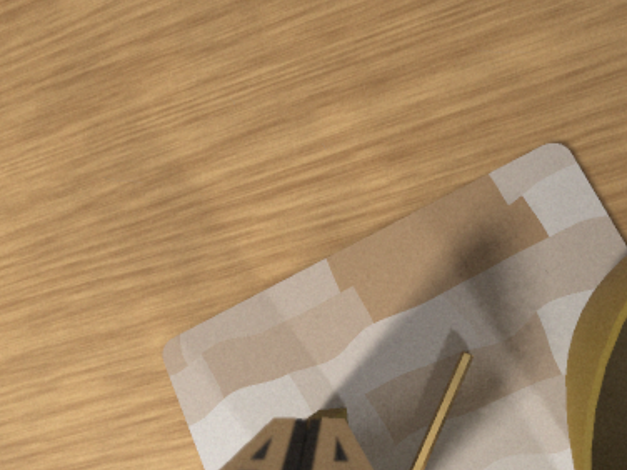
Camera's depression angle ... 71 degrees
